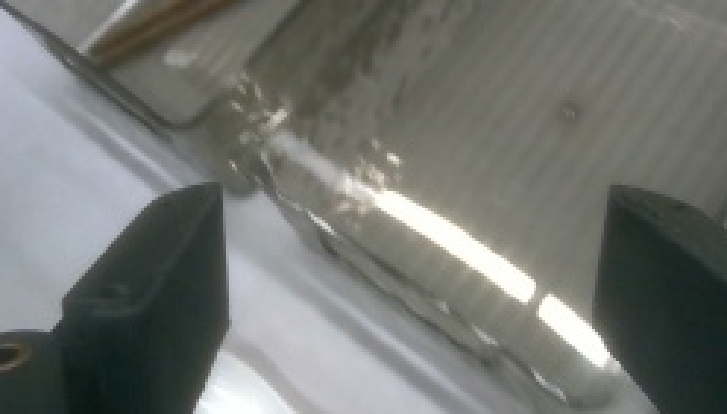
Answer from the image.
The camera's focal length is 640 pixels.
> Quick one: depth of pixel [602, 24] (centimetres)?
33.0
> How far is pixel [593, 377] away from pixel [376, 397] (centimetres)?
9.2
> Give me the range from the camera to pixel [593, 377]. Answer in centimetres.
26.9
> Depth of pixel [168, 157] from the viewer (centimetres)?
34.5
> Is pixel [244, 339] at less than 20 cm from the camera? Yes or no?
No
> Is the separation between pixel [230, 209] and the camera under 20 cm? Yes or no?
No
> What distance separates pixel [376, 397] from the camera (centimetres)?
28.1
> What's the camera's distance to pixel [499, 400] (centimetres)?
27.2
